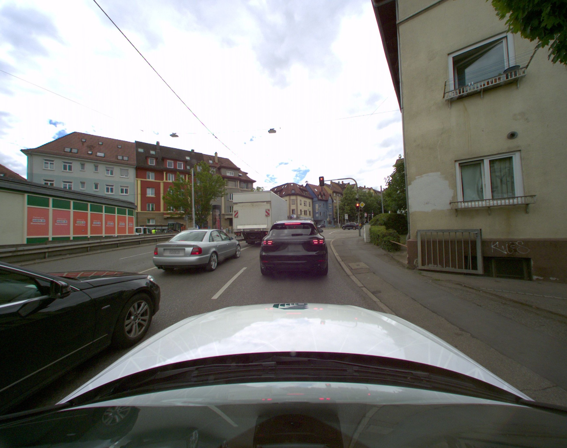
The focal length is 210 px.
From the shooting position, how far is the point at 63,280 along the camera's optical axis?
1.95 meters

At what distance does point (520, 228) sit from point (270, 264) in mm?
6116

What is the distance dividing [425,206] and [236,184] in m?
53.2

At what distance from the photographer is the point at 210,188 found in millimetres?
33430

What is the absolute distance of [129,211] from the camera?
1848cm

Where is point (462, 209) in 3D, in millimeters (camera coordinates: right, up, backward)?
(4672, 338, -5676)

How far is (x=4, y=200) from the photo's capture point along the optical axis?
10115 millimetres

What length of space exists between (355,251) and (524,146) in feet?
20.2

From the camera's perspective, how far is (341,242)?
14.3 metres

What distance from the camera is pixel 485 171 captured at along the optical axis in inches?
215

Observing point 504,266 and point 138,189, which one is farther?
point 138,189

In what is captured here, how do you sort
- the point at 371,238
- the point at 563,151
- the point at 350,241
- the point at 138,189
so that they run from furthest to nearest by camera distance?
the point at 138,189
the point at 350,241
the point at 371,238
the point at 563,151

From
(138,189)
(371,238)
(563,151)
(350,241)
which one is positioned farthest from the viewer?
(138,189)

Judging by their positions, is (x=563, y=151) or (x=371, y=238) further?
(x=371, y=238)

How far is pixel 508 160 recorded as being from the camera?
17.2 ft

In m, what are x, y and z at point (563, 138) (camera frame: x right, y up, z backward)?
(6.12, 1.84, -4.70)

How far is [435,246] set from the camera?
5879 millimetres

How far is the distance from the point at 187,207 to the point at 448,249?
28994mm

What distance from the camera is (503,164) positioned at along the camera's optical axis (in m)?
5.34

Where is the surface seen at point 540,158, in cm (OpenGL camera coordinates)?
(584, 146, -490)

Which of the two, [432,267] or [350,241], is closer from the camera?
[432,267]

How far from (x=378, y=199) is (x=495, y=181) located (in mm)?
73803

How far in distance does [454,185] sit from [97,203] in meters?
20.3
